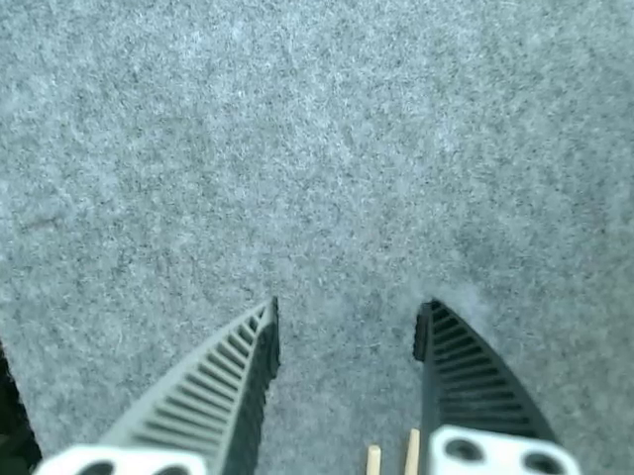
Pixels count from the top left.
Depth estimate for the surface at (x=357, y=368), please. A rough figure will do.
About 8 inches
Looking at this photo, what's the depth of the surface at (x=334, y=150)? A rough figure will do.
About 7 inches
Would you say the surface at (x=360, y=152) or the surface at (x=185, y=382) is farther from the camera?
The surface at (x=360, y=152)
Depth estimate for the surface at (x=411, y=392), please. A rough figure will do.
About 8 inches
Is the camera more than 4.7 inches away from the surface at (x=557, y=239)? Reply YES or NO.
YES
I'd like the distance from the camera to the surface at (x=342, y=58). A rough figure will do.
About 7 inches
